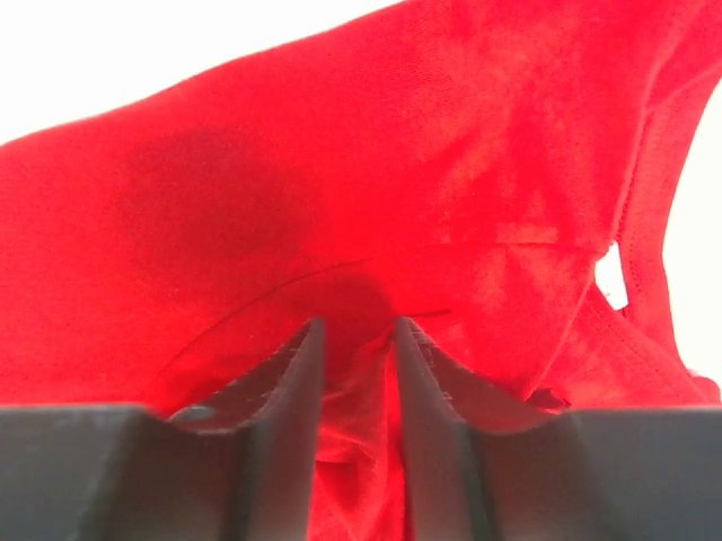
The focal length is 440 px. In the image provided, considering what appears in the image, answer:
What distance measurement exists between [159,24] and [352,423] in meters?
0.144

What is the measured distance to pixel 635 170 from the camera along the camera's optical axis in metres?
0.161

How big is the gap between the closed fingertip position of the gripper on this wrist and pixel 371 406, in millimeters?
32

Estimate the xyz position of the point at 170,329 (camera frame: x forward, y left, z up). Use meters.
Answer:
(0.150, 0.064, -0.018)

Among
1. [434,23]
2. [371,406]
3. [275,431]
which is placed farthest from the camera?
[371,406]

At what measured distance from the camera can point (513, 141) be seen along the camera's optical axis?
5.77 inches

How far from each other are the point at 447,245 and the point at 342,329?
0.158 ft

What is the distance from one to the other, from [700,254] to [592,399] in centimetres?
10.3

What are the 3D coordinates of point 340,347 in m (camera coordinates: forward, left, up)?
(0.161, 0.007, -0.026)

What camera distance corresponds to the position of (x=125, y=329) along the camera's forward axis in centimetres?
14.6

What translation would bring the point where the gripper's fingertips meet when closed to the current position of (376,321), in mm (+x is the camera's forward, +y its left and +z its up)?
(11, -8, 1)

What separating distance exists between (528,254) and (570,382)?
2.57 inches

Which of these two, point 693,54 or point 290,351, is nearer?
point 290,351

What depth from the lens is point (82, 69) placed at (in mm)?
133

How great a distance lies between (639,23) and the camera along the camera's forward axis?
0.439 ft

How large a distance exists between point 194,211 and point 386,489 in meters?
0.122

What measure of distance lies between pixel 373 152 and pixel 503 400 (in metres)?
0.091

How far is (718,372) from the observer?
244 millimetres

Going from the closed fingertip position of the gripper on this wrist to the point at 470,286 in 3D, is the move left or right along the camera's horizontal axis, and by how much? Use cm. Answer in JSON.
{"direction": "right", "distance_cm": 4.2}

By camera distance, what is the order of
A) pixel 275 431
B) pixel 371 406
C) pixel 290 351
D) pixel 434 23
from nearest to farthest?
1. pixel 275 431
2. pixel 290 351
3. pixel 434 23
4. pixel 371 406

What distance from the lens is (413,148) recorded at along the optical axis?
0.142 m

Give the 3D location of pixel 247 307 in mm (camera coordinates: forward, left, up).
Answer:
(153, 39, -10)

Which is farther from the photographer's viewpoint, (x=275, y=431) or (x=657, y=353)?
(x=657, y=353)

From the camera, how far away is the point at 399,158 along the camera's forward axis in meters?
0.143

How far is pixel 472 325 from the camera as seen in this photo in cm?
16.4

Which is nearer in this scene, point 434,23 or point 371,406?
point 434,23

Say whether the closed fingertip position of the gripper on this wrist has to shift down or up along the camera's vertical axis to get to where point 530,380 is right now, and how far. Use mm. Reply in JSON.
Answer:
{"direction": "down", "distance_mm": 23}
